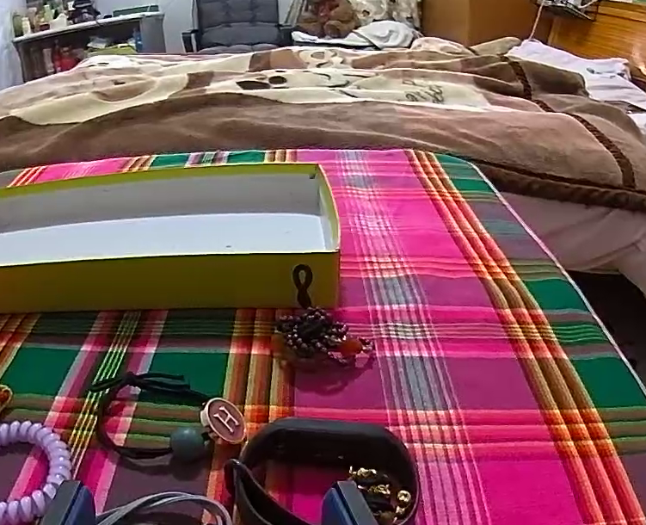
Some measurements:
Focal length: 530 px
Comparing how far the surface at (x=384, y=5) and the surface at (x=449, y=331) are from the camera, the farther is the surface at (x=384, y=5).
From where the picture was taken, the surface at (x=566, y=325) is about 0.275 metres away.
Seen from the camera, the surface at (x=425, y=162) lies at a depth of 0.515 metres.
